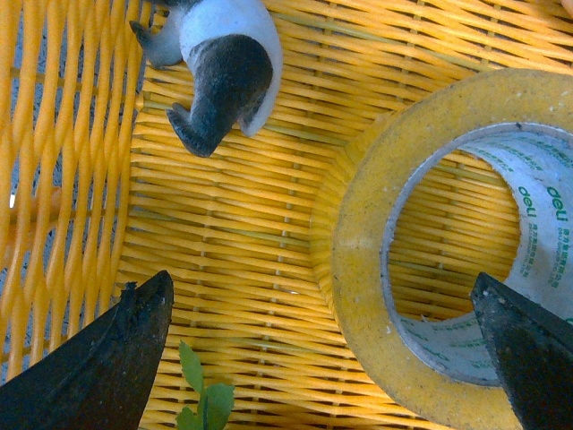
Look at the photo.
Between the spot at (102, 413) and the spot at (75, 120), the one more in the foreground is the spot at (102, 413).
In this image, the depth of the spot at (152, 134) is roughly 13.9 centimeters.
The Euclidean distance from the spot at (191, 209) to the spot at (226, 365) measures 6.6 centimeters.
Relative to the camera, the spot at (226, 365) sits at a depth of 14.8 centimeters.
